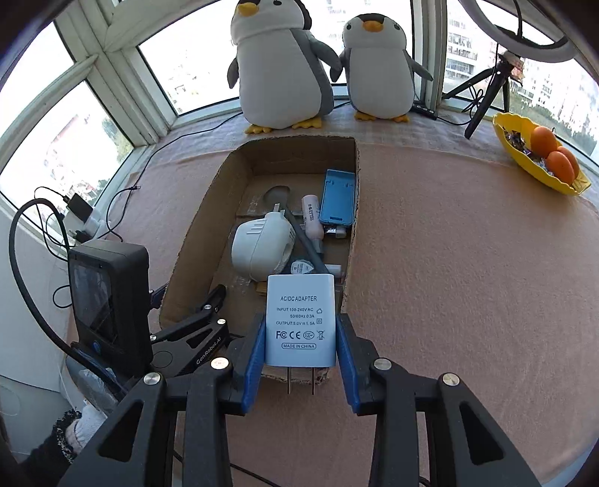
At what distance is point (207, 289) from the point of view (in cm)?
25.8

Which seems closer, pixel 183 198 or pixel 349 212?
pixel 349 212

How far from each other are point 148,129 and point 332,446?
782 mm

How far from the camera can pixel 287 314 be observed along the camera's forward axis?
10.7 cm

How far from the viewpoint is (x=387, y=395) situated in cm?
6.1

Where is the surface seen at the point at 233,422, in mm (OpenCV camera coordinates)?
(-70, 168, 191)

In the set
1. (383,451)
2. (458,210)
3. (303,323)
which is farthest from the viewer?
(458,210)

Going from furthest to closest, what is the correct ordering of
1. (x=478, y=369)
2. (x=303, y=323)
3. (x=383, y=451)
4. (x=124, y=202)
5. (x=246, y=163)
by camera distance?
1. (x=124, y=202)
2. (x=246, y=163)
3. (x=478, y=369)
4. (x=303, y=323)
5. (x=383, y=451)

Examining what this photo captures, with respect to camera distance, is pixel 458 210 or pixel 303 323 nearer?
pixel 303 323

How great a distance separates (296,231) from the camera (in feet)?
0.82

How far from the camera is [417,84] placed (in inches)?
13.09

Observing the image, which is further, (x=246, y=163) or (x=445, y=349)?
(x=246, y=163)

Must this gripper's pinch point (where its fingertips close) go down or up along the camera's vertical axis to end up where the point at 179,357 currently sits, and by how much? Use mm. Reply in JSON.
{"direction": "down", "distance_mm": 33}

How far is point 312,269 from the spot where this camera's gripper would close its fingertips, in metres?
0.10

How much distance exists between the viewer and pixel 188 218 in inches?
12.94

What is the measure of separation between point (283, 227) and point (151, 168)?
46.1 cm

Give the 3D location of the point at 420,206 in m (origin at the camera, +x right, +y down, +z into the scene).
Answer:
(0.151, -0.069, 0.259)

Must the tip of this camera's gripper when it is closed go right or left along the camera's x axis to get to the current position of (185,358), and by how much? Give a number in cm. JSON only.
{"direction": "left", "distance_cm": 8.4}

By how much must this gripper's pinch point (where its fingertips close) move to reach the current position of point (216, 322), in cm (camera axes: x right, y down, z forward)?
(-7.3, 1.6, 5.6)

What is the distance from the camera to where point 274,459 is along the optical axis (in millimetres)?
166

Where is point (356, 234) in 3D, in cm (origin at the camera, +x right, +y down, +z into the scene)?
(6.4, -3.0, 25.8)

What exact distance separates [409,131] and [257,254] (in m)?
0.34

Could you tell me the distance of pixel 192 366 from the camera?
142 mm

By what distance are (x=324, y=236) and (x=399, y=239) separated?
0.285 ft

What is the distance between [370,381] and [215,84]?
66.0 centimetres

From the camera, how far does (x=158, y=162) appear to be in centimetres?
45.2

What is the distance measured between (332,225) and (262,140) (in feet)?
0.49
